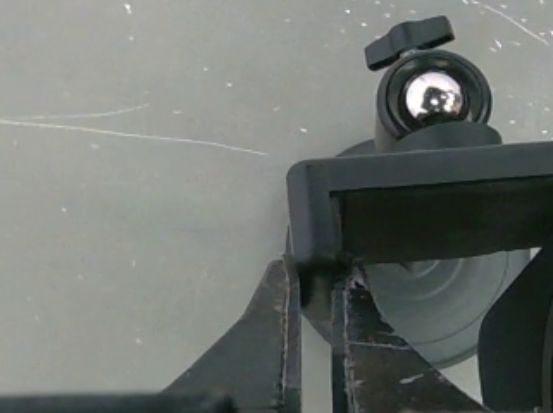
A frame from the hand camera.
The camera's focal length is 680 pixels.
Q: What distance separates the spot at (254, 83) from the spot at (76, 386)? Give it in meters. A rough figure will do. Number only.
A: 0.18
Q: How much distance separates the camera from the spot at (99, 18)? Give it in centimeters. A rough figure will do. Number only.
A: 38
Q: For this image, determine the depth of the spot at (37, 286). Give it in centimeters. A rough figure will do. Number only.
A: 35
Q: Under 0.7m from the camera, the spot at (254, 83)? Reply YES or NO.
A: YES.
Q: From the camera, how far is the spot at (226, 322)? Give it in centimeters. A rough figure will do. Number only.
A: 33
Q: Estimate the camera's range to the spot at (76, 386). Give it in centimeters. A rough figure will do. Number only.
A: 34
